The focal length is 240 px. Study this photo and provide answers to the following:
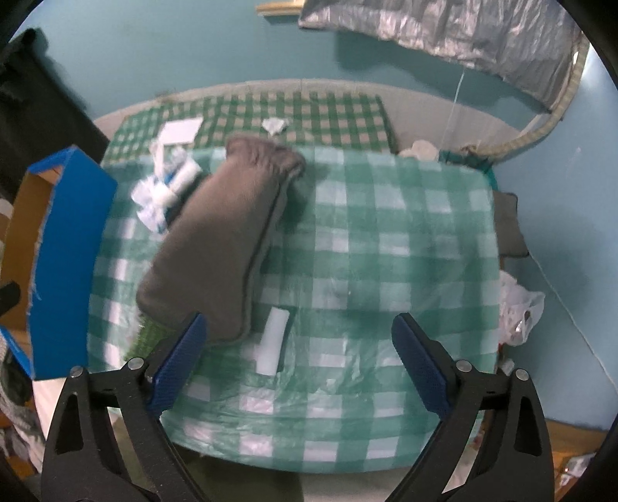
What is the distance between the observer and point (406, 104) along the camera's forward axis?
0.721 metres

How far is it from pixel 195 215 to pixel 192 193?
0.388 feet

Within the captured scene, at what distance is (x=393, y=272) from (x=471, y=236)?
12.1cm

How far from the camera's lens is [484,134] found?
73.3cm

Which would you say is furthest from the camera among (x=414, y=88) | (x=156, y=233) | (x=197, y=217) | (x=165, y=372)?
(x=414, y=88)

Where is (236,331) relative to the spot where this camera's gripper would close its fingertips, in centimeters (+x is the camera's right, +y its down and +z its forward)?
(-6.0, 4.0, 7.9)

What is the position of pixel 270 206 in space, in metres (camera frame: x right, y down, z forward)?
(-0.026, -0.040, 0.218)

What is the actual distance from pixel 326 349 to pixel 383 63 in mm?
834

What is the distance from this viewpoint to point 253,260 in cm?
22.1

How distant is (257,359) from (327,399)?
0.083 meters

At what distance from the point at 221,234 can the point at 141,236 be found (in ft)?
0.543

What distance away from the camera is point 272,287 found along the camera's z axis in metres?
0.240

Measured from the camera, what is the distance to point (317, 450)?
18.8cm

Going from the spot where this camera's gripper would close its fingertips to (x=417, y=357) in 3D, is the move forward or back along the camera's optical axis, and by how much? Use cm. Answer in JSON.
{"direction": "back", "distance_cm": 4.8}

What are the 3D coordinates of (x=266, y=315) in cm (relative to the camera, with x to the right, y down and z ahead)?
(-3.3, 6.7, 23.3)

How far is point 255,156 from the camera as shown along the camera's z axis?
0.640 ft

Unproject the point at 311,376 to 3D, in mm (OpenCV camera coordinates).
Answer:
(12, 127, 214)

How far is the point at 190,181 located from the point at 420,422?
38.8cm

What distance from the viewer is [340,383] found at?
0.210m

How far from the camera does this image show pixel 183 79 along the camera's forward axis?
66.5cm

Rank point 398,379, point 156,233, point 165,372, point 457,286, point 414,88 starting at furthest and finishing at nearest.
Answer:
point 414,88
point 156,233
point 457,286
point 398,379
point 165,372

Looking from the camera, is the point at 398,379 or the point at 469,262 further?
the point at 469,262

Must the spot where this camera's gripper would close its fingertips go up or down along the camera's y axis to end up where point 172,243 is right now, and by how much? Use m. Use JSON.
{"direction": "up", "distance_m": 0.042}

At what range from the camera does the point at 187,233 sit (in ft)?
0.570

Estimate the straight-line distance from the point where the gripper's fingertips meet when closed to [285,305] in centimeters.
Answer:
10.9

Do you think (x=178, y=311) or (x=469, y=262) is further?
(x=469, y=262)

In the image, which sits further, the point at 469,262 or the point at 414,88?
the point at 414,88
